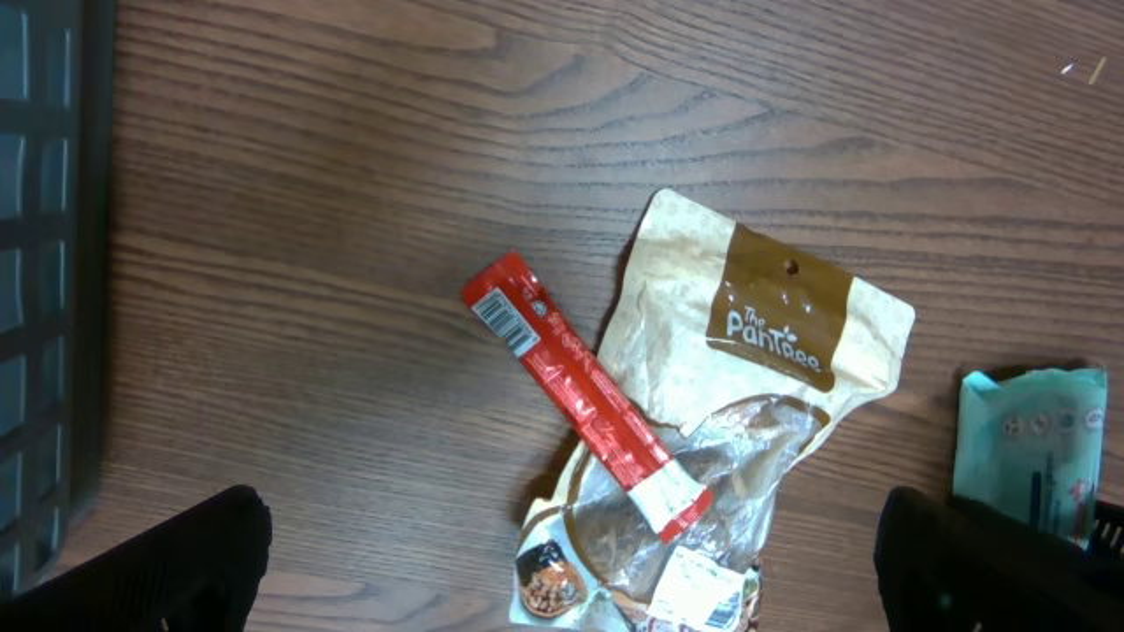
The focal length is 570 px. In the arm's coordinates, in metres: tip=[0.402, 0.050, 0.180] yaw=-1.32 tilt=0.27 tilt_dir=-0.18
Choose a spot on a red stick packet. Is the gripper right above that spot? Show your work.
Red stick packet: at (504, 295)
Spot straight below the gripper: (519, 311)
Offset right in the image: about -0.007 m
Offset up in the image: about 0.008 m
Image right, in the arm's axes = (cos(yaw), sin(yaw)) = (cos(-1.32), sin(-1.32)) = (0.248, -0.969)
Image up, in the arm's axes = (-sin(yaw), cos(yaw)) = (0.969, 0.248)
Move = offset right * image right + offset up * image up = -0.007 * (0.248, -0.969) + 0.008 * (0.969, 0.248) = (0.006, 0.009) m
Goal = tip + move = (0.402, 0.050) + (0.006, 0.009) = (0.408, 0.059) m
Length of the move = sqrt(0.006^2 + 0.009^2) = 0.011 m
Lined up (within 0.02 m)? 0.011 < 0.02, so yes
